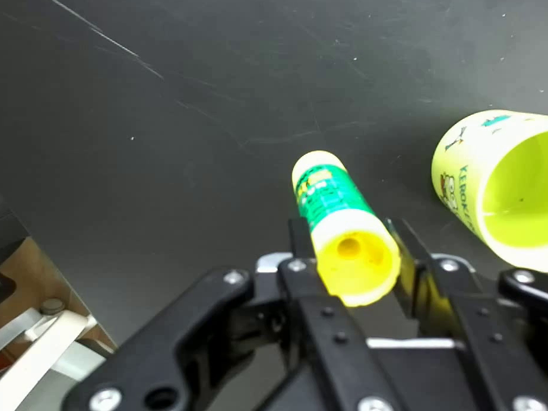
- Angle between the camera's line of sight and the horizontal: 73 deg
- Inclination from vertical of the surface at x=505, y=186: 84 deg
